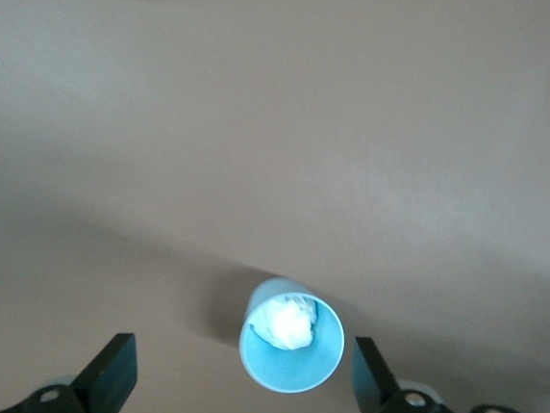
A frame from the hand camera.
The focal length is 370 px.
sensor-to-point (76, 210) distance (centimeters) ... 32.2
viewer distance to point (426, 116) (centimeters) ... 34.7
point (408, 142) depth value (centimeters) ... 34.7
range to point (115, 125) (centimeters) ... 32.0
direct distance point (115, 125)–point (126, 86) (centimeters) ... 3.5
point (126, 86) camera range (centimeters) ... 31.9
